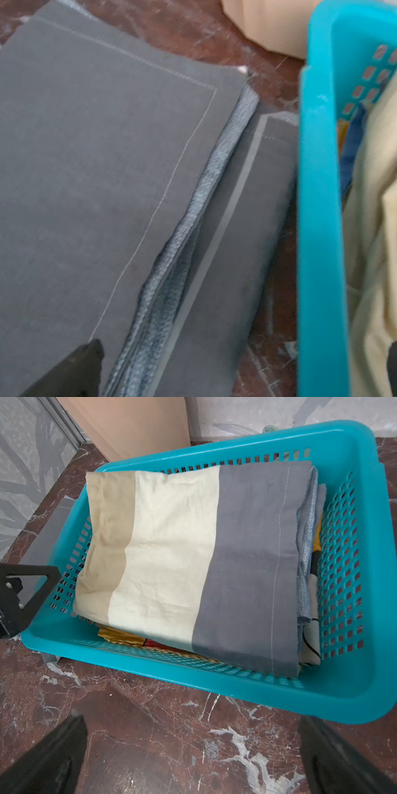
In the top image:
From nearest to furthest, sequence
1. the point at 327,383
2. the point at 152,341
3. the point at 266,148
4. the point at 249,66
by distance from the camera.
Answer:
the point at 327,383 < the point at 152,341 < the point at 266,148 < the point at 249,66

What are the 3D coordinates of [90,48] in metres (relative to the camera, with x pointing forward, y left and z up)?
(0.237, 0.081, 0.109)

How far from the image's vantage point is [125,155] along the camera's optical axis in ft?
0.675

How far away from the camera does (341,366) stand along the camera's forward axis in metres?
0.091

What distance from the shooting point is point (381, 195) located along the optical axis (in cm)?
13.0

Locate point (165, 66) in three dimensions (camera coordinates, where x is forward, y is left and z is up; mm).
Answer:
(234, 24, 98)

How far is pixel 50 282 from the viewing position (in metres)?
0.178

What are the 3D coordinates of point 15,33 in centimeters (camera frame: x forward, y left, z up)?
(24.1, 13.5, 11.7)

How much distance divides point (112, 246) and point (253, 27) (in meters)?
0.216

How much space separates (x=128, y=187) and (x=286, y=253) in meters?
0.118

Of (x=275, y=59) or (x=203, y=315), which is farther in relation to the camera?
(x=275, y=59)

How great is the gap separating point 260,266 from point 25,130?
0.576 ft

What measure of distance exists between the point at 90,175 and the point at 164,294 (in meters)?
0.087

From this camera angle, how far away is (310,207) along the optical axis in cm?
11.2

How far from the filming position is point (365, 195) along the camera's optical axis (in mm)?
136

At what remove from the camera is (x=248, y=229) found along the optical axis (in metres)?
0.198

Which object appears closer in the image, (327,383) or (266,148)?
(327,383)

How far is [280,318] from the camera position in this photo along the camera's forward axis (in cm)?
19.0

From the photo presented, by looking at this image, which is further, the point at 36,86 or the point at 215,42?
the point at 215,42

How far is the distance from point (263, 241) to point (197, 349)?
0.243 ft

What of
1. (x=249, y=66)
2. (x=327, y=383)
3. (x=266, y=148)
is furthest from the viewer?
(x=249, y=66)

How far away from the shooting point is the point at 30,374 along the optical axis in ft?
0.524

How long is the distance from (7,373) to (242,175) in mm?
167
